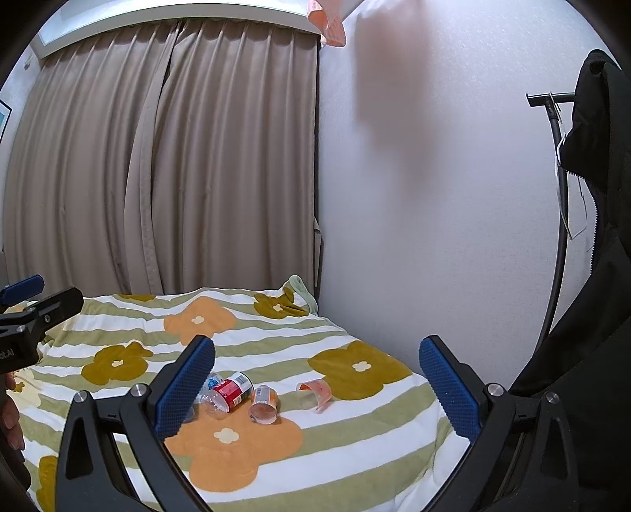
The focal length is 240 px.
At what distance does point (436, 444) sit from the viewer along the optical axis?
0.324 m

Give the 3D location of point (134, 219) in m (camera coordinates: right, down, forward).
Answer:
(-0.791, -0.208, 0.815)

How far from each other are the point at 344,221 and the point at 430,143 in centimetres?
53.9

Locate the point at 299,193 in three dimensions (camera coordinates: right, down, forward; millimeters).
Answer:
(-93, -378, 1202)

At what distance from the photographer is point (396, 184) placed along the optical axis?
0.801 metres

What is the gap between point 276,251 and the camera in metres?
1.251

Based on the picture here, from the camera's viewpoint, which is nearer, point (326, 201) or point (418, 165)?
point (418, 165)

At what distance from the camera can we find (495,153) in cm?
47.0

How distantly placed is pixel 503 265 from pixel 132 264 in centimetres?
137.6

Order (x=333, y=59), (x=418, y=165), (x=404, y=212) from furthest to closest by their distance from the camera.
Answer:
(x=333, y=59), (x=404, y=212), (x=418, y=165)

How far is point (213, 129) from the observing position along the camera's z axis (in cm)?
95.2

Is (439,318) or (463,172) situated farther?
(439,318)

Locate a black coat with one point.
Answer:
(596, 197)

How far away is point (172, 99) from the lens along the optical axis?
0.803m

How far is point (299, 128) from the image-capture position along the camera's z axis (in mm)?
1109

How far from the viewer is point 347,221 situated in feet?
3.508

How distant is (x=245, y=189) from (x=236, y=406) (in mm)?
943

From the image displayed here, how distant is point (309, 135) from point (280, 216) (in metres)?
0.452
